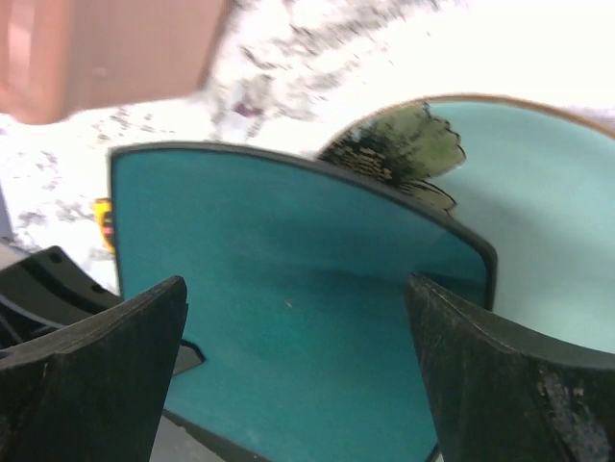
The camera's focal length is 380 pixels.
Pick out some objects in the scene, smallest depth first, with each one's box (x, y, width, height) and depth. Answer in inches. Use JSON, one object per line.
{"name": "light green plate", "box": [320, 95, 295, 258], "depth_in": 6.1}
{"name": "brown box", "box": [0, 0, 232, 124], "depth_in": 6.8}
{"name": "yellow and black object", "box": [93, 198, 22, 56], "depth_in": 14.5}

